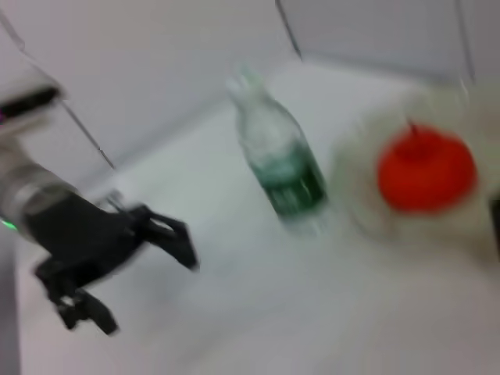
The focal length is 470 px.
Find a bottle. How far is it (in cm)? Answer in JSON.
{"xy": [285, 167], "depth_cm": 43.8}
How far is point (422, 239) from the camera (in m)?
0.41
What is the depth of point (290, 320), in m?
0.41
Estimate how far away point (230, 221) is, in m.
0.56
